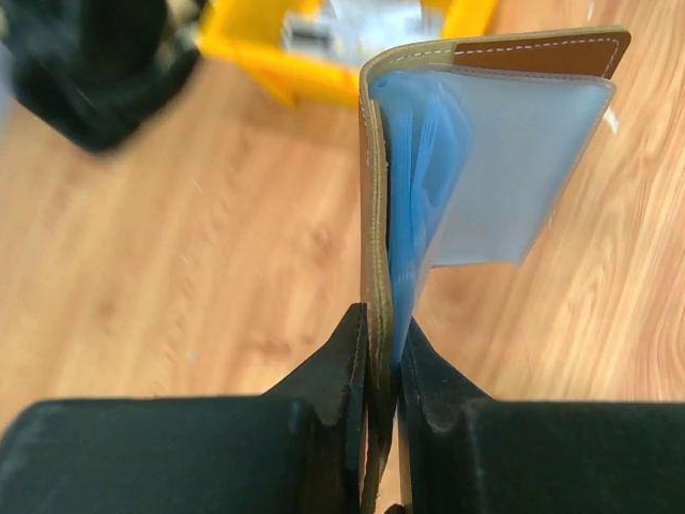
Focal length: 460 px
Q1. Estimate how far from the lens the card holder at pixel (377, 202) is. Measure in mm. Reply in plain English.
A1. The camera is 108 mm from the card holder at pixel (377, 202).

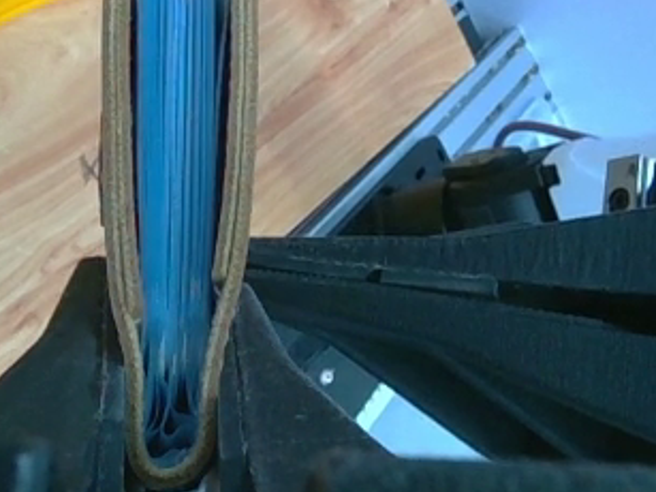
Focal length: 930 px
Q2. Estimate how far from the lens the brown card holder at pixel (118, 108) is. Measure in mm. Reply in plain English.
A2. The camera is 106 mm from the brown card holder at pixel (118, 108).

